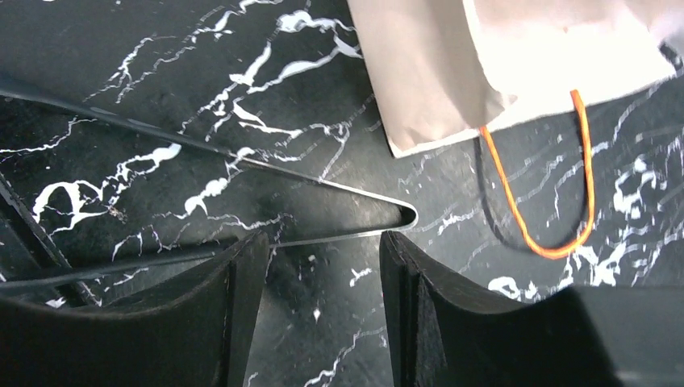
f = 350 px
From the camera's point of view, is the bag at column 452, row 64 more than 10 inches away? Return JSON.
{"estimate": false}
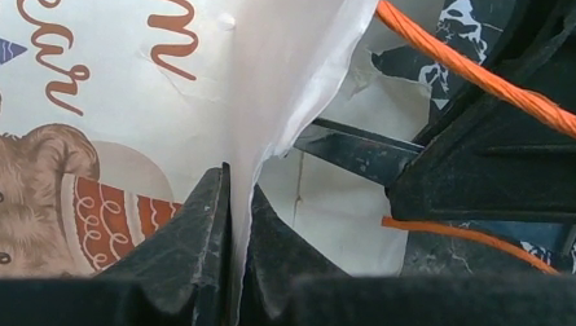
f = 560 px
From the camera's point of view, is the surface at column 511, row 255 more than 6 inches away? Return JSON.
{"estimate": true}
